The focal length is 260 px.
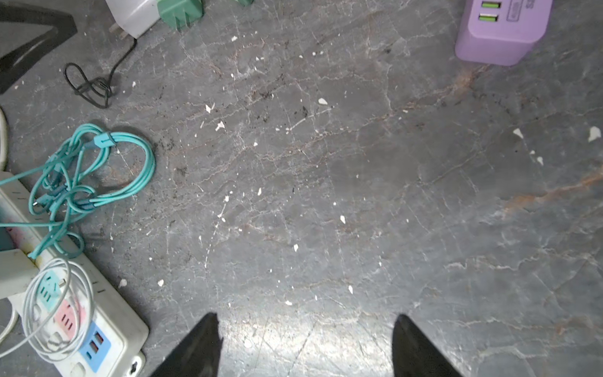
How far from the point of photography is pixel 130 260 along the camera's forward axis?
0.978 feet

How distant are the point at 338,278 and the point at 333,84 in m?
0.17

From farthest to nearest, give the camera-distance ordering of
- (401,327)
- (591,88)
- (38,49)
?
(38,49) → (591,88) → (401,327)

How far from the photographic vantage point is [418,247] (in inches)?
8.42

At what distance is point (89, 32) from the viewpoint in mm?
338

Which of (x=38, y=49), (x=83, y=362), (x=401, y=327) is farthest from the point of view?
(x=83, y=362)

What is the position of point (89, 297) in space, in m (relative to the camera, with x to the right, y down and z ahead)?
(-0.210, 0.100, 0.267)

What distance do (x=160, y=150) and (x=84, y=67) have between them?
169 mm

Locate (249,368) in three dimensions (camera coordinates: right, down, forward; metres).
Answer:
(-0.048, 0.157, 0.251)

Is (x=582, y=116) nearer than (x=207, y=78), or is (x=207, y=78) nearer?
(x=582, y=116)

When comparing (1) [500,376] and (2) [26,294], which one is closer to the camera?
(1) [500,376]

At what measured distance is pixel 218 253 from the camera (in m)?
0.27

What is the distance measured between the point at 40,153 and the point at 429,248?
0.48 metres

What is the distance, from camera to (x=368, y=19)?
0.769 feet

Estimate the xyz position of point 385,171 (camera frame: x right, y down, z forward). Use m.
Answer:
(0.073, -0.014, 0.224)

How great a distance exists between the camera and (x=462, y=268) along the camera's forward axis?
0.20 metres

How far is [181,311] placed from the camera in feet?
0.90

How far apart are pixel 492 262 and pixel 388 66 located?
17.4 centimetres

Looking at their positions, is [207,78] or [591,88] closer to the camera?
[591,88]

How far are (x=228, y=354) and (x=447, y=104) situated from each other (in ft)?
0.96

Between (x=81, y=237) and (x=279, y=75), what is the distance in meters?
0.30

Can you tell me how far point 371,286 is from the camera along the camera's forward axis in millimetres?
223

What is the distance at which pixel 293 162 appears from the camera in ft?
0.82
